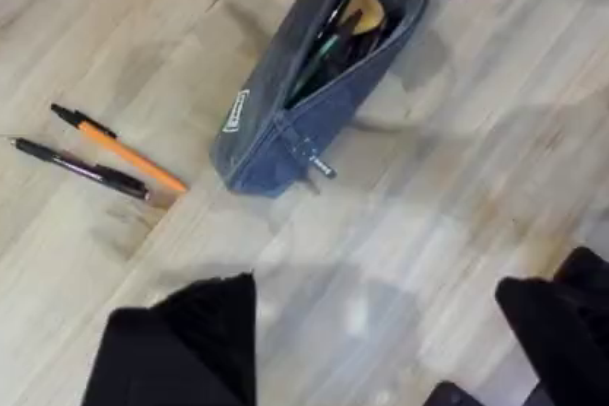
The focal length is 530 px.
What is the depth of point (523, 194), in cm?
49.4
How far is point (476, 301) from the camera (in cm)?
48.2
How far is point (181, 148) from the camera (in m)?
0.491
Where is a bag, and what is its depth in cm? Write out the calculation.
Position in the image: (304, 111)
Opposite edges: (264, 51), (360, 104)
Span in the image = sqrt((360 - 264)^2 + (104 - 51)^2) = 110 px
True span: about 9.2 cm
Depth = focal length * true span / span in the image = 530 * 9.2 / 110 = 44.3 cm
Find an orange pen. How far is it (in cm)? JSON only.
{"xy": [123, 152], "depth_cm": 48.2}
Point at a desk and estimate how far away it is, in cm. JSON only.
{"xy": [408, 257], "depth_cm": 48.5}
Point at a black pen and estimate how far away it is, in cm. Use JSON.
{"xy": [79, 165], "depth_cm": 48.2}
